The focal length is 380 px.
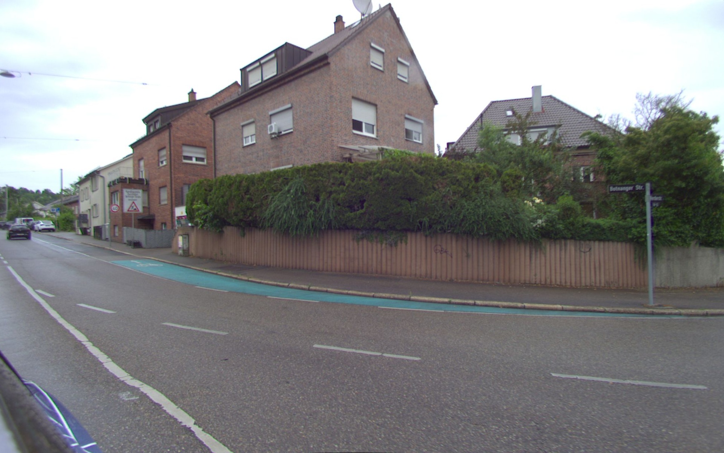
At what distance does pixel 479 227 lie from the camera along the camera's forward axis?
12.5 metres

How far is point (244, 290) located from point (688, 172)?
1415cm

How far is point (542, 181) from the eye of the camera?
22.5 m

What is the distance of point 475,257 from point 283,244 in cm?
734

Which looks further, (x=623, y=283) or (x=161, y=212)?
(x=161, y=212)

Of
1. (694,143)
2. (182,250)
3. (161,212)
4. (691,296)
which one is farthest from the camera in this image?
(161,212)

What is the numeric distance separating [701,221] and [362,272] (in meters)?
12.1

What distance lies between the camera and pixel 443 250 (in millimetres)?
13013

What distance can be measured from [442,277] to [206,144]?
2289 centimetres

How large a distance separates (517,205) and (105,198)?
39.4 metres

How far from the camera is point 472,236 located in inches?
503

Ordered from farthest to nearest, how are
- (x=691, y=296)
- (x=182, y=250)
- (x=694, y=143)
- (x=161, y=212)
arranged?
(x=161, y=212), (x=182, y=250), (x=694, y=143), (x=691, y=296)

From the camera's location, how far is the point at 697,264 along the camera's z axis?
44.4 ft

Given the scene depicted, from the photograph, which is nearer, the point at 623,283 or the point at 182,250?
the point at 623,283

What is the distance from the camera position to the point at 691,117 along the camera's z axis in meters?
11.6

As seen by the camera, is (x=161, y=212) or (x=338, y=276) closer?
(x=338, y=276)

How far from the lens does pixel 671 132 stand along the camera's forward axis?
39.6 feet

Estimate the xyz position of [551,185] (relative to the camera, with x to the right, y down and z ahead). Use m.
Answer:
(11.97, -2.38, 23.12)

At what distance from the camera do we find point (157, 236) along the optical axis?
1033 inches

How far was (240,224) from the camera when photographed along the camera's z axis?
16058 mm

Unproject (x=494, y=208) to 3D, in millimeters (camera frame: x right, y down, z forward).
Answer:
(4542, -523, 12341)

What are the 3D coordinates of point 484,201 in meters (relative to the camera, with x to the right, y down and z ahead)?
(4.18, -0.75, 12.30)

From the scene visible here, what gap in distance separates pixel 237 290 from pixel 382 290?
4.17 metres
